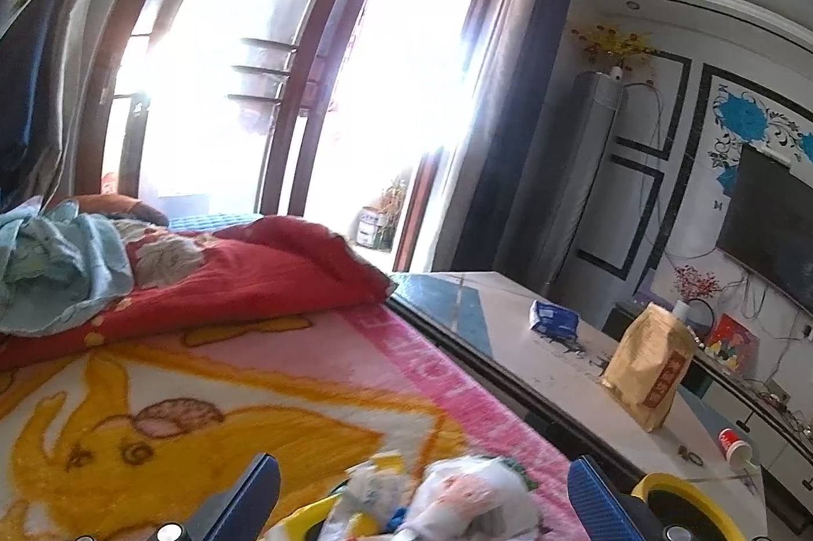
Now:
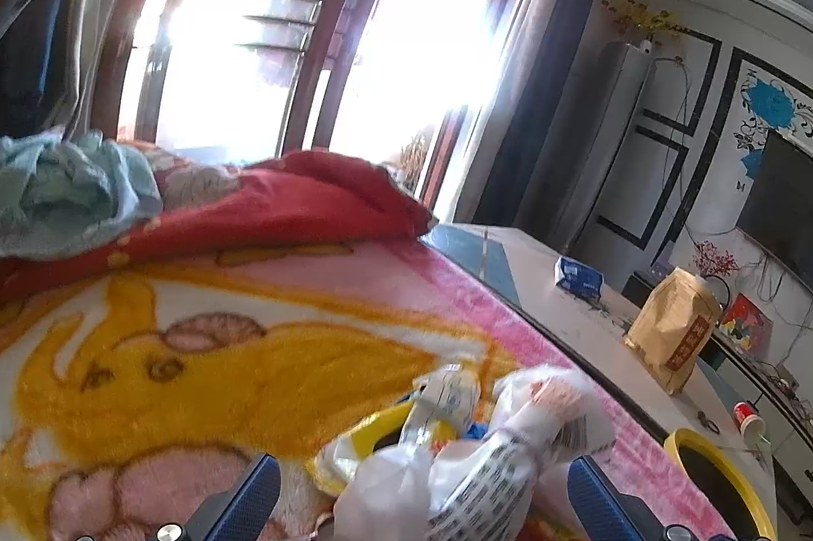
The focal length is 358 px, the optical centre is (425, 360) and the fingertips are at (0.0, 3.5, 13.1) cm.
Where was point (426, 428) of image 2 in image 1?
[349, 519]
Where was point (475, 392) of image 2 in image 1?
[401, 481]
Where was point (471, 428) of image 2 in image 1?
[396, 514]
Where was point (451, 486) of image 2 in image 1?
out of view
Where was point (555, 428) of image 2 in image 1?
[461, 525]
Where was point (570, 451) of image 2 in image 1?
[487, 535]
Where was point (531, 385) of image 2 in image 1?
[446, 480]
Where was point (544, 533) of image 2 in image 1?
out of view
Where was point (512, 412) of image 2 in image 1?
[423, 508]
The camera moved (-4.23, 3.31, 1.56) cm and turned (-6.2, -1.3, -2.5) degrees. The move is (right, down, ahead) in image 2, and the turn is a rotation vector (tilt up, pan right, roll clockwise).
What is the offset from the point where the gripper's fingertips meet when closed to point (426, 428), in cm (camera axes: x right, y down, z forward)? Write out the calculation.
In image 1: (349, 519)
Lens distortion: too large to triangulate
Depth ≈ 16.9 cm
Right of the camera = (x - centre x) × depth / focal length = (426 - 425) × 16.9 / 358 = 0.0 cm
Down from the camera = (y - centre y) × depth / focal length = (428 - 360) × 16.9 / 358 = 3.2 cm
Offset = (right, down, depth) - fingertips = (0.0, 3.2, 16.9) - (0.0, 3.5, 13.1) = (0.0, -0.3, 3.8) cm
If I closed now, would that point be between the fingertips? no
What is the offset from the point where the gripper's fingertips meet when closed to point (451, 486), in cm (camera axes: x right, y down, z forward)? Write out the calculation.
In image 1: out of view, so can't triangulate
Depth ≈ 11.9 cm
Right of the camera ≈ 0.9 cm
Down from the camera ≈ 4.4 cm
Offset = (right, down, depth) - fingertips = (0.9, 4.4, 11.9) - (0.0, 3.5, 13.1) = (0.9, 0.9, -1.2) cm
If I closed now, would that point be between the fingertips? yes
